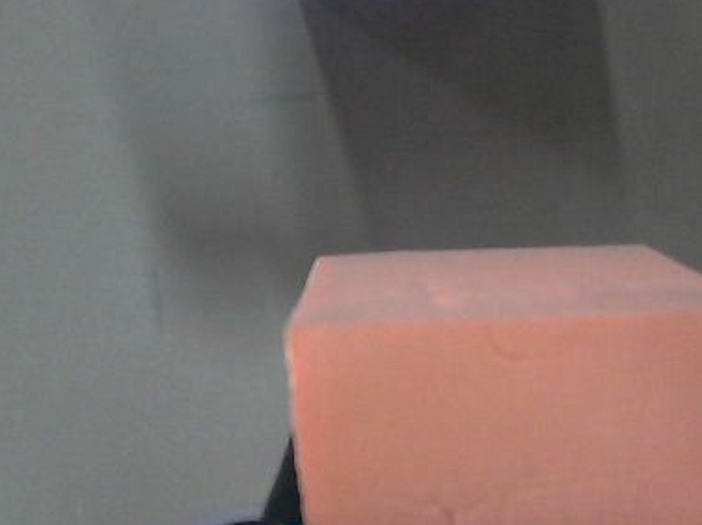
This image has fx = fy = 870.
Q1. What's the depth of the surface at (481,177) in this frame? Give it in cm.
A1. It's roughly 19.6 centimetres from the lens.

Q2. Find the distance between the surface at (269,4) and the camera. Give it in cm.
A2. I'd estimate 18.9 centimetres.

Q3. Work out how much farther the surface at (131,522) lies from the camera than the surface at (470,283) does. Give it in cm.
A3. The surface at (131,522) is farther by 7.7 centimetres.

